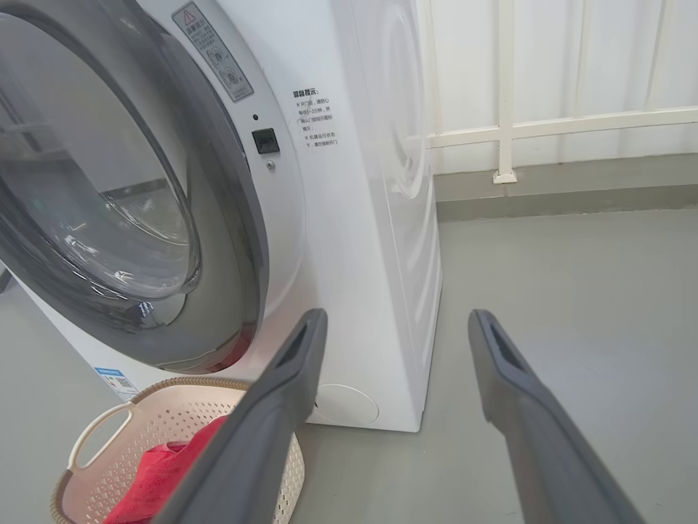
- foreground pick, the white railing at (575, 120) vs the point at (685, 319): point at (685, 319)
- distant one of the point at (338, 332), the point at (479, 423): point at (479, 423)
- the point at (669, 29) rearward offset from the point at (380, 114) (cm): 41.0
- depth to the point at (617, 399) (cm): 48.3
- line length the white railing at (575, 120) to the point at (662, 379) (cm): 69.0
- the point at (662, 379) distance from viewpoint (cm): 48.8
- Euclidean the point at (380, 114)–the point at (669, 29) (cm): 95.1
